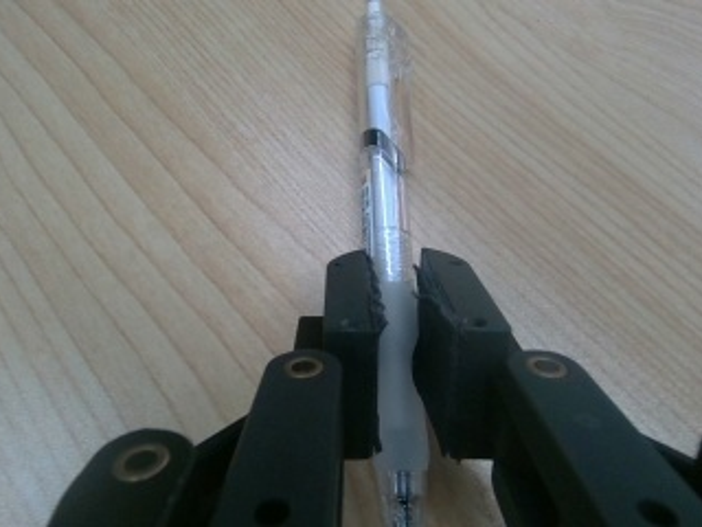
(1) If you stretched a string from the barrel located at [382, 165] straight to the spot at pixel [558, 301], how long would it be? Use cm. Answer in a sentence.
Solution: The distance of the barrel located at [382, 165] from the spot at pixel [558, 301] is about 5.4 centimetres.
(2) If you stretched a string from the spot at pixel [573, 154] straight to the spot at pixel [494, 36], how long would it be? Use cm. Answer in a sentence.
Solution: The distance of the spot at pixel [573, 154] from the spot at pixel [494, 36] is about 4.9 centimetres.
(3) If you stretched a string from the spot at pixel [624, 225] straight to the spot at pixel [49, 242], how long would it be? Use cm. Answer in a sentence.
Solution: The distance of the spot at pixel [624, 225] from the spot at pixel [49, 242] is about 15.1 centimetres.
